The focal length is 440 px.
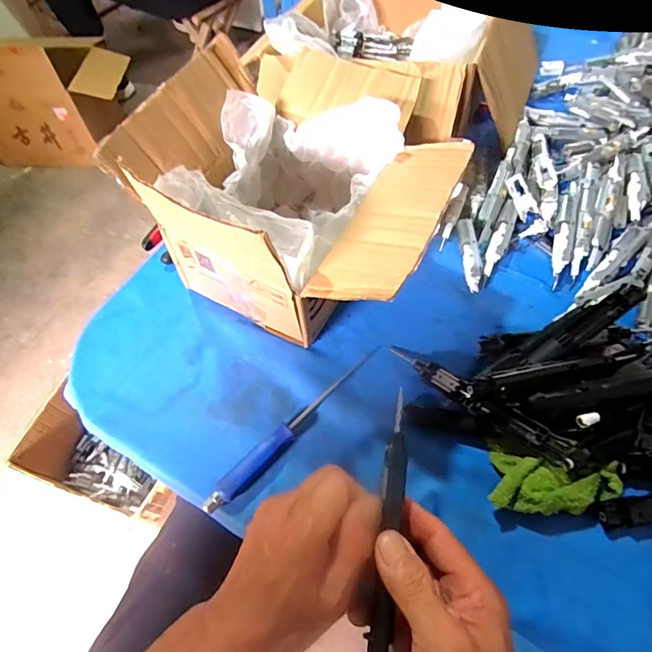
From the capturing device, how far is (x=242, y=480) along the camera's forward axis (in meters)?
0.361

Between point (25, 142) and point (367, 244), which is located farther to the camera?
point (25, 142)

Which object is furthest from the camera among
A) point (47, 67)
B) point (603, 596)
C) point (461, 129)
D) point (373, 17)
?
point (47, 67)

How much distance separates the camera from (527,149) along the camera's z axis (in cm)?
53.5

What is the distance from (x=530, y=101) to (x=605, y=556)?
0.585 meters

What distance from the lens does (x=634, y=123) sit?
53.3 cm

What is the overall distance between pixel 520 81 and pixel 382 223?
0.381 metres

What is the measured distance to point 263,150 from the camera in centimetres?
46.3

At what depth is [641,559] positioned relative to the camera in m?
0.332

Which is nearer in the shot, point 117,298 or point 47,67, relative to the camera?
point 117,298

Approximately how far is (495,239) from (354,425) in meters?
0.258

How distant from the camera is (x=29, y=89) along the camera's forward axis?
1323 millimetres

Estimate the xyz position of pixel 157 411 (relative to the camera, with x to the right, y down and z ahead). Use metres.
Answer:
(-0.153, 0.078, 0.400)

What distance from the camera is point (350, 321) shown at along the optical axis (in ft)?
1.487

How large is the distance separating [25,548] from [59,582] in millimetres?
114

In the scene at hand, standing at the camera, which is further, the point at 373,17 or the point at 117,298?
the point at 373,17

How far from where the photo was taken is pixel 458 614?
25.5cm

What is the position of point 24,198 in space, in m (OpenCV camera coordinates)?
(-0.985, -0.415, 1.439)

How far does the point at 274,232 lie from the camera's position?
347 mm

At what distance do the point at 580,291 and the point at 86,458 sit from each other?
3.270 ft

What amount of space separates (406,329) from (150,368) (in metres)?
0.255

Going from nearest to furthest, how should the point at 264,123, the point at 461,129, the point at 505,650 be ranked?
the point at 505,650 → the point at 264,123 → the point at 461,129

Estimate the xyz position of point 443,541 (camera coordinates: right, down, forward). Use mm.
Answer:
(75, 138, 282)
